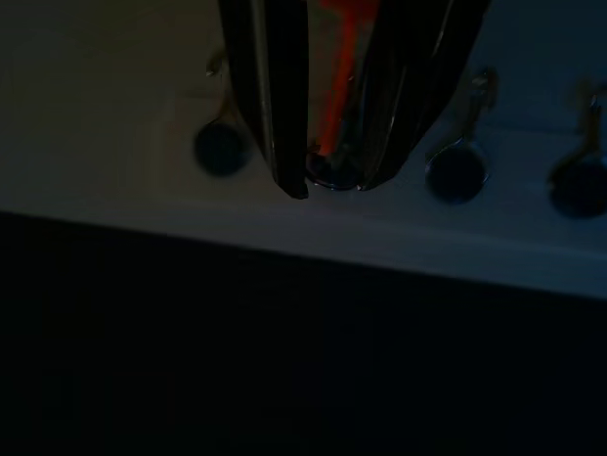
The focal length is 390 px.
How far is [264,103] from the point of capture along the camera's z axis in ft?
0.248

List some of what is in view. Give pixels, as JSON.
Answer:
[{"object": "orange strip", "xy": [337, 80]}, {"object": "sixth hook", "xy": [328, 171]}]

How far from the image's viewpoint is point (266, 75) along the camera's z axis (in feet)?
0.232

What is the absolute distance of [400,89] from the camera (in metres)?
0.074

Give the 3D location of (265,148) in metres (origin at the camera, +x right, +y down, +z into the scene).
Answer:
(-0.008, -0.017, 0.085)

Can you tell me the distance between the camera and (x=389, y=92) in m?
0.077

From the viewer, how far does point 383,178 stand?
0.096 m

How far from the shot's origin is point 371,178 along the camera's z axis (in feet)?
0.312

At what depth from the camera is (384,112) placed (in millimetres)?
81

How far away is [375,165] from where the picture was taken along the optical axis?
0.299 ft
